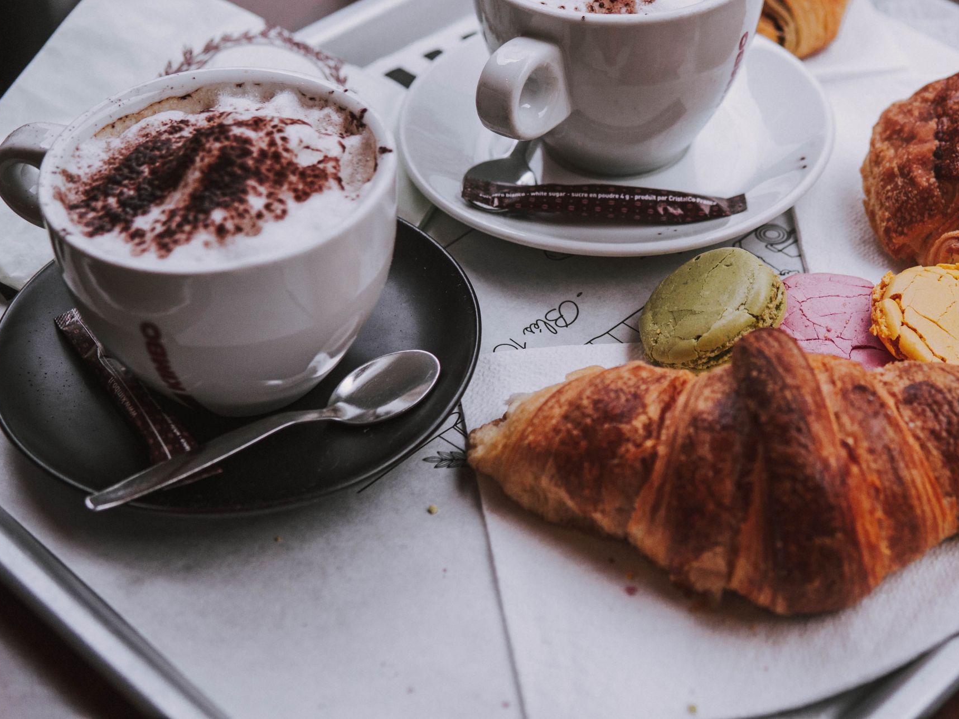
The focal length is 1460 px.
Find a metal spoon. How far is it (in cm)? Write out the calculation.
Pixel: (343, 407)
Edges: (86, 504), (437, 364)
Apparent span = sqrt((437 - 86)^2 + (504 - 364)^2) = 378 px
True span ≈ 11.2 cm
Depth = focal length * true span / apparent span = 1460 * 11.2 / 378 = 43.3 cm
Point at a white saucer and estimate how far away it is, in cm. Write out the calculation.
Pixel: (715, 164)
Edges: (402, 156), (830, 151)
Apparent span = sqrt((830 - 402)^2 + (156 - 151)^2) = 428 px
True span ≈ 16.1 cm
Depth = focal length * true span / apparent span = 1460 * 16.1 / 428 = 54.9 cm
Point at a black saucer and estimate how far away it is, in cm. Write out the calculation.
Pixel: (272, 465)
Edges: (2, 422), (473, 367)
Apparent span = sqrt((473 - 2)^2 + (422 - 367)^2) = 474 px
True span ≈ 13.8 cm
Depth = focal length * true span / apparent span = 1460 * 13.8 / 474 = 42.5 cm
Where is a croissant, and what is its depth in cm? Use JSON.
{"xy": [781, 467], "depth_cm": 39.1}
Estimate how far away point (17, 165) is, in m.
0.424
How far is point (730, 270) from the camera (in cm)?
48.9
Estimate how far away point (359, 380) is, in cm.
43.9
